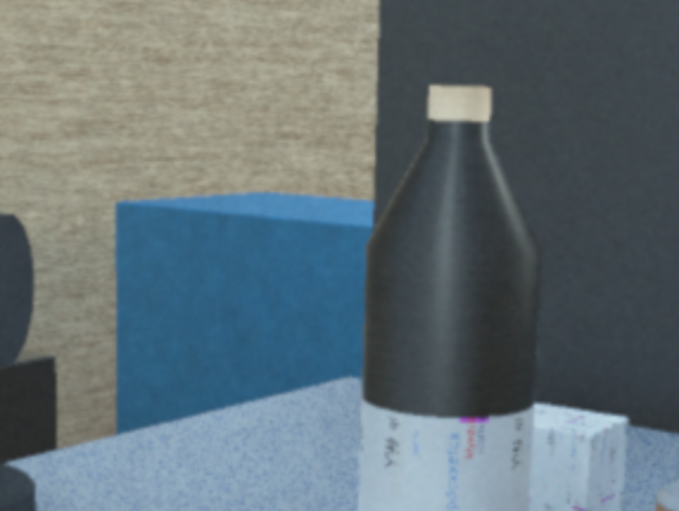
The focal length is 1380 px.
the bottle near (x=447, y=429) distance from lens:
0.658 metres
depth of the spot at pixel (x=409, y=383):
0.661 metres
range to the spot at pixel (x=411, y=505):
0.666 metres
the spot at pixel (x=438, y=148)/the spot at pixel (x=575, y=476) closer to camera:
The spot at pixel (x=438, y=148)
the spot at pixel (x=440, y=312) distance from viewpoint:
0.652 metres
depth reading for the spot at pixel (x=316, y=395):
1.416 metres
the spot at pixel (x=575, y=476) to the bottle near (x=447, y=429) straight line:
0.322 metres
